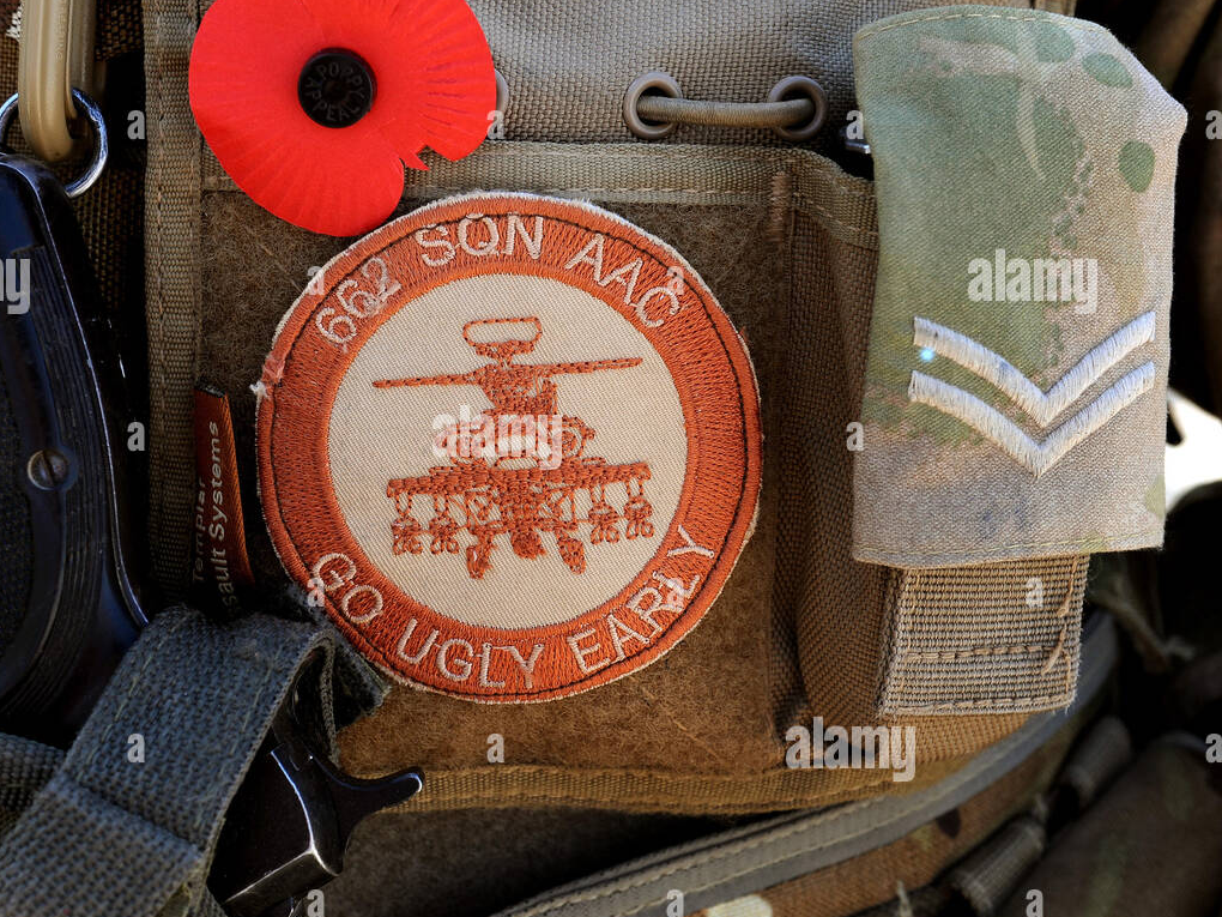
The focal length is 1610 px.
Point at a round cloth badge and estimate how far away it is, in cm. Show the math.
Position in the image: (510, 446)
Opposite edges: (370, 236), (651, 662)
Apparent size = sqrt((651 - 370)^2 + (662 - 236)^2) = 510 px
Real size ≈ 9.4 cm
Distance = focal length * real size / apparent size = 1610 * 9.4 / 510 = 29.7 cm
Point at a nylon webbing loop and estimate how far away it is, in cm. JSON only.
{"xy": [122, 812], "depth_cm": 25.8}
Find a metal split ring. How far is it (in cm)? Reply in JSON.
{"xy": [10, 116], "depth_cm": 30.4}
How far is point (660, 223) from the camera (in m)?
0.305
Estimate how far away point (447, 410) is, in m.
0.295
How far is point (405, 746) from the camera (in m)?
0.316
